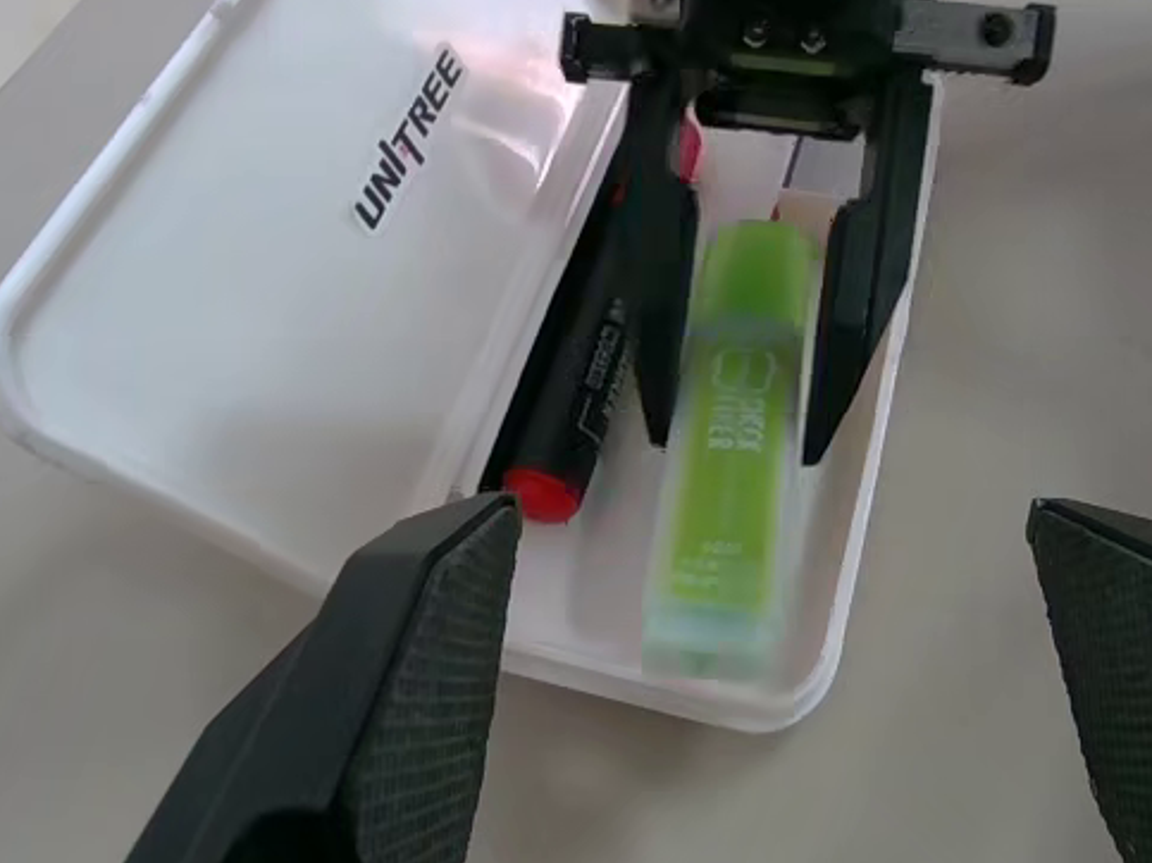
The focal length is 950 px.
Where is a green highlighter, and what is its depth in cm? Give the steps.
Pixel: (726, 551)
Opposite edges: (671, 444), (797, 456)
Size in pixels = √((797 - 671)² + (456 - 444)²) = 127 px
Actual size ≈ 2.5 cm
Distance from the camera = focal length × actual size / size in pixels = 950 × 2.5 / 127 = 18.7 cm
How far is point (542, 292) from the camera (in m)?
0.235
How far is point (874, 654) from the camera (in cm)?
19.8
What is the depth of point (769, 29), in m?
0.171
